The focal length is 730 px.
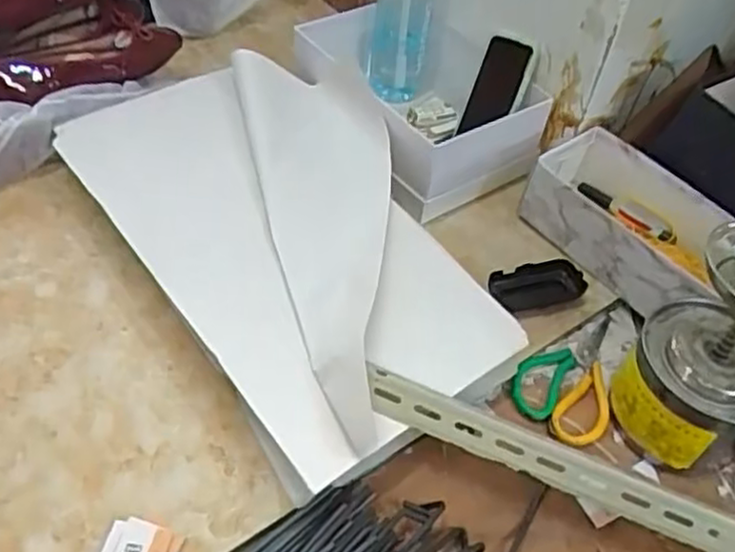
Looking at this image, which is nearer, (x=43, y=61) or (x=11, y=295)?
(x=11, y=295)

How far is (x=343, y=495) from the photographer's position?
64.7 cm

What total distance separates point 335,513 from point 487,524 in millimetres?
144

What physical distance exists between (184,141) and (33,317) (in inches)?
10.26

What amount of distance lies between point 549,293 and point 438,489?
271 mm

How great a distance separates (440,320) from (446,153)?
8.53 inches

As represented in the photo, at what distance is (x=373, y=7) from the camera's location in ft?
3.29

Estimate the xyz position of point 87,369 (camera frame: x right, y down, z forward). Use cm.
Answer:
(-28.1, 9.3, 73.1)

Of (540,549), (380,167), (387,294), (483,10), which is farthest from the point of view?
(380,167)

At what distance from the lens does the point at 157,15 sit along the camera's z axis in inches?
44.85

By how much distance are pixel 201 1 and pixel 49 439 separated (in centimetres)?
70.4

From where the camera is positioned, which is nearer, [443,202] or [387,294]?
[387,294]

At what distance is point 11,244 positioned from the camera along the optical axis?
0.82 m

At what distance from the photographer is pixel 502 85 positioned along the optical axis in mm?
961

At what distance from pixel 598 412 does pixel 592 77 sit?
0.38 meters

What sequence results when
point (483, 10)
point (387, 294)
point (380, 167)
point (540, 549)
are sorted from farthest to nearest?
point (380, 167)
point (483, 10)
point (387, 294)
point (540, 549)

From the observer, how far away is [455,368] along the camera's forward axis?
710mm

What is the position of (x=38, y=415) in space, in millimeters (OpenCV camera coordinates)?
(-308, 130, 684)

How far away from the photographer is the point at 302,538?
62.6 centimetres

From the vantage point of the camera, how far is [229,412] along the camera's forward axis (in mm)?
694

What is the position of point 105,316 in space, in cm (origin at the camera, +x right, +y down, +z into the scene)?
(-27.7, 4.2, 76.7)

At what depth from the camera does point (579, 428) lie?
0.74m

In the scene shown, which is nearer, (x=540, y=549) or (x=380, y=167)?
(x=540, y=549)
